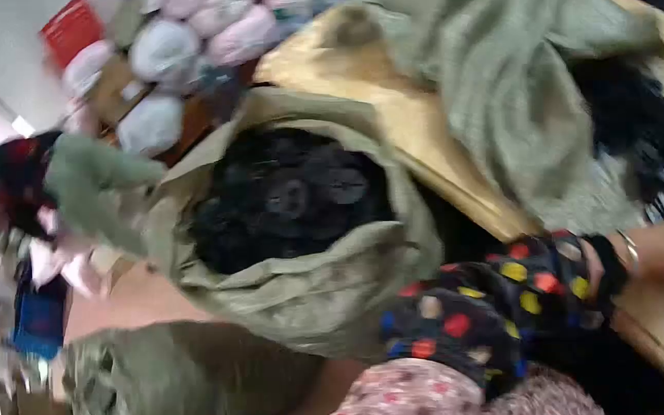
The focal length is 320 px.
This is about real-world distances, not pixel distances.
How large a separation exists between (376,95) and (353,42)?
141mm

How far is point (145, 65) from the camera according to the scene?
4.363 feet

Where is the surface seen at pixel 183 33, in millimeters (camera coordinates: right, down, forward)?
(-822, -895, 1360)

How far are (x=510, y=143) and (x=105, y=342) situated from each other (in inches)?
34.05

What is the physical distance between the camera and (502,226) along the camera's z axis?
0.362 m

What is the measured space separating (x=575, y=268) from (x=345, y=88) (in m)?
0.524

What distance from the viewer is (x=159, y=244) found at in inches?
19.91

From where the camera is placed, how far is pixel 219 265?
0.487 metres

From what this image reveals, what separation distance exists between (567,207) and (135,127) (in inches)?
70.20

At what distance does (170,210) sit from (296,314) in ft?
1.001

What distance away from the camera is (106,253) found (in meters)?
1.502

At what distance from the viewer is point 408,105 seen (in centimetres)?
51.5

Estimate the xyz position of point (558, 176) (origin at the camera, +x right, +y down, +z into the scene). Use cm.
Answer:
(26.8, -3.7, 30.6)

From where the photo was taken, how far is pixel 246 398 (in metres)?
0.708

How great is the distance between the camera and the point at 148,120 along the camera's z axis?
1401 millimetres

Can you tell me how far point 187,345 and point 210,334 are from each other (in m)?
0.081

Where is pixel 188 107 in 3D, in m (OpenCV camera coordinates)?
(-0.799, -0.531, 1.549)

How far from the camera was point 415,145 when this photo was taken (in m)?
0.480
